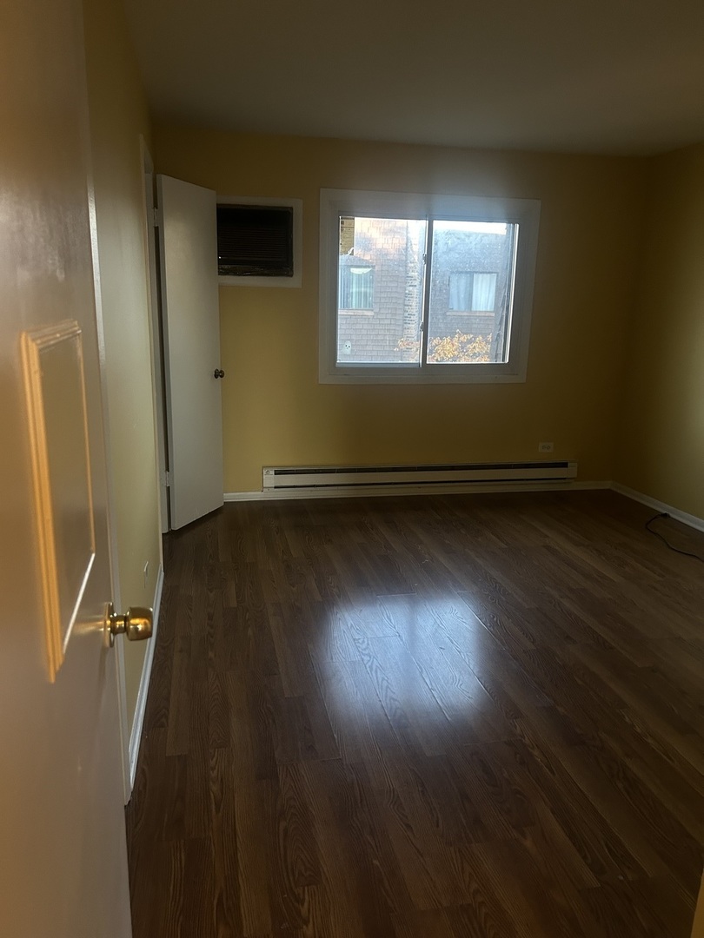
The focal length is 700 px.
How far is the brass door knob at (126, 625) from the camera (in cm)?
105.8
